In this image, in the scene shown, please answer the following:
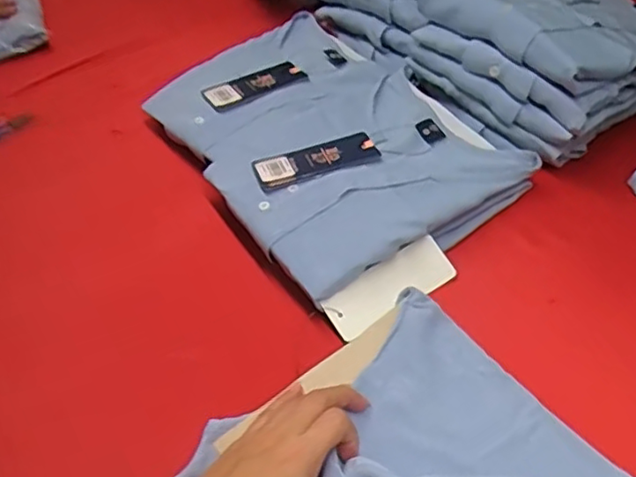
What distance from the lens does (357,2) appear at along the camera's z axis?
0.81 meters

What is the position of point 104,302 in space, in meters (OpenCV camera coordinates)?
(-0.232, 0.069, 0.694)

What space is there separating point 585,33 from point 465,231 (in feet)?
0.72

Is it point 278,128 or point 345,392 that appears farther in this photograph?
point 278,128

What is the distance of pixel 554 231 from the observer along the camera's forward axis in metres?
0.58

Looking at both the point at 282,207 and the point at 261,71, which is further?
the point at 261,71

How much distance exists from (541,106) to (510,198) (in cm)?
9.3

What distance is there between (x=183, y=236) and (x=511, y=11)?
395 mm

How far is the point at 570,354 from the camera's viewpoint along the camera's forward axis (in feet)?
1.71

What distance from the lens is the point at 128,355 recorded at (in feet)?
2.32

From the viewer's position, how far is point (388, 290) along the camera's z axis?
0.55 m

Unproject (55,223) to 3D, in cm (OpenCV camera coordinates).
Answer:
(-28.7, -1.7, 69.8)

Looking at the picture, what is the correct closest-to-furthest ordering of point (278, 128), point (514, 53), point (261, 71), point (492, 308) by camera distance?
point (492, 308) < point (514, 53) < point (278, 128) < point (261, 71)

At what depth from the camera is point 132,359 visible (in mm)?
712

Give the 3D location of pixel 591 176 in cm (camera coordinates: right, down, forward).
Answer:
(26.9, -6.1, 62.8)

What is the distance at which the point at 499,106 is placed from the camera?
64.8 cm

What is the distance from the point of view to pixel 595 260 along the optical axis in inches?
22.02

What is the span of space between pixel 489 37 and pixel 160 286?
42.9 cm

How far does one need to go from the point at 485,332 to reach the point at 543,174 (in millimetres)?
185

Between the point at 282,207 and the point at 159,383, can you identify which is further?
the point at 159,383

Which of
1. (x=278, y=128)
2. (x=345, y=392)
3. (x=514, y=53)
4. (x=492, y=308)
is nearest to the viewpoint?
(x=345, y=392)

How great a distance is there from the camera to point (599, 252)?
56.2cm

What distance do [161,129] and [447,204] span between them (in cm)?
35.2
